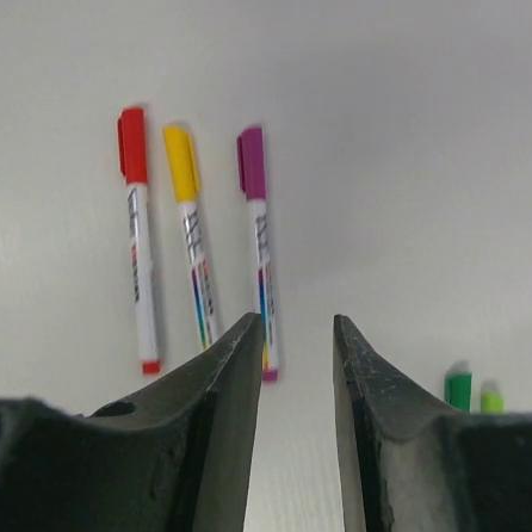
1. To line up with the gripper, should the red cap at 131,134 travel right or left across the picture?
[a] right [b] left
[a]
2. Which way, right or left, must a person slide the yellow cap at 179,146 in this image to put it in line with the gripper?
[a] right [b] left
[a]
